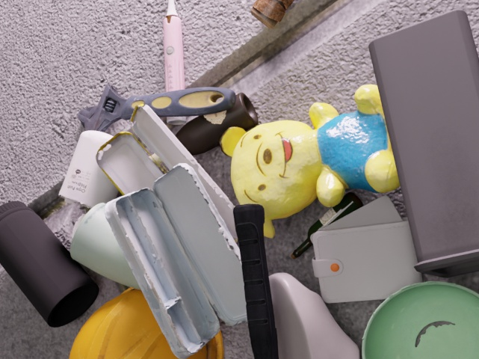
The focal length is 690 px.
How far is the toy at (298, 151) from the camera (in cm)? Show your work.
Edge pixels: (233, 188), (389, 138)
True size across the view ≈ 19.0 cm
Apparent size = √((389 − 233)² + (188 − 138)²) = 164 px
Distance = focal length × true size ÷ apparent size = 690 × 19.0 ÷ 164 = 79.9 cm
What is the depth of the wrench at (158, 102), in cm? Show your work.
Edge pixels: (77, 117), (234, 92)
True size across the view ≈ 21.1 cm
Apparent size = √((234 − 77)² + (117 − 92)²) = 159 px
Distance = focal length × true size ÷ apparent size = 690 × 21.1 ÷ 159 = 91.6 cm
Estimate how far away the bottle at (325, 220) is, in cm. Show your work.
Edge pixels: (290, 255), (360, 199)
True size across the view ≈ 10.8 cm
Apparent size = √((360 − 290)² + (255 − 199)²) = 90 px
Distance = focal length × true size ÷ apparent size = 690 × 10.8 ÷ 90 = 82.8 cm
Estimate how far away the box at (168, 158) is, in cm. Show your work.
Edge pixels: (132, 119), (235, 235)
True size across the view ≈ 19.7 cm
Apparent size = √((235 − 132)² + (235 − 119)²) = 155 px
Distance = focal length × true size ÷ apparent size = 690 × 19.7 ÷ 155 = 87.7 cm
